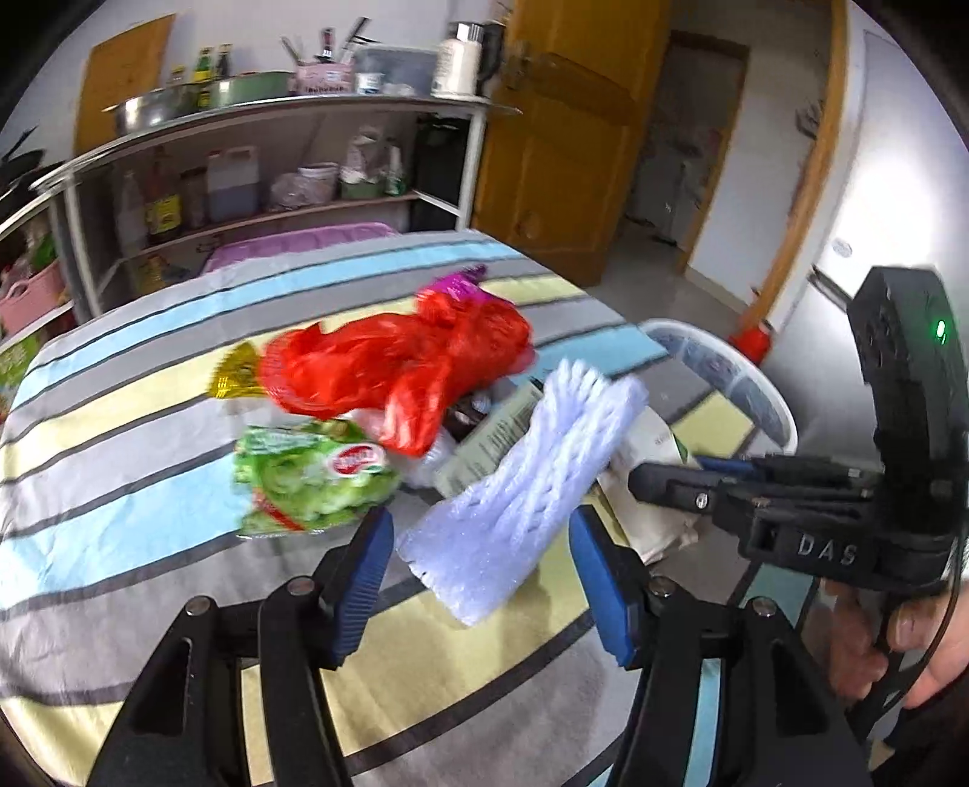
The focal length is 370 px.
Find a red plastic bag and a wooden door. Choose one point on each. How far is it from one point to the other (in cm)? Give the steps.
Red plastic bag: pixel (394, 364), depth ≈ 13.8 cm
Wooden door: pixel (564, 140), depth ≈ 100.9 cm
Offset across the image ≈ 99.3 cm
Depth offset = 100.9 - 13.8 = 87.1 cm
Straight-line distance = √(offset across the image² + depth offset²) = √(99.3² + 87.1²) = 132.1 cm
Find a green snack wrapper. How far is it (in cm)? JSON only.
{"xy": [315, 479], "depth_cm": 12.6}
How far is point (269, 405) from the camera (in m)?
0.188
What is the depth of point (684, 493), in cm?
13.1
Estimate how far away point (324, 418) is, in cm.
13.9
